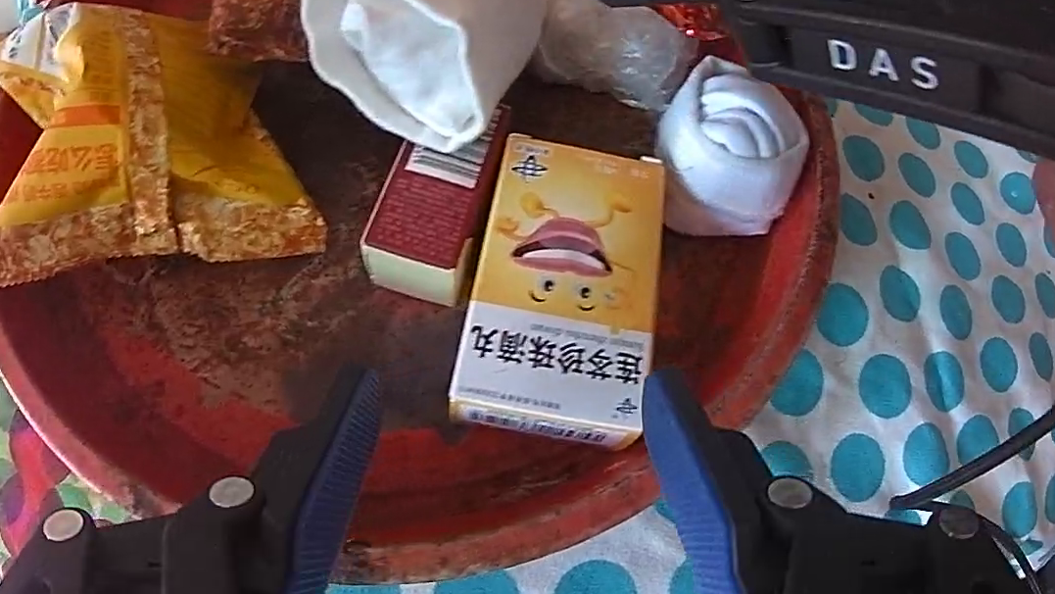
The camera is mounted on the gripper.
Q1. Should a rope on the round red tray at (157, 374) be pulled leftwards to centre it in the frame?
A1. no

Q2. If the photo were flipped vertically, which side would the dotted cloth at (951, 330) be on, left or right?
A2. right

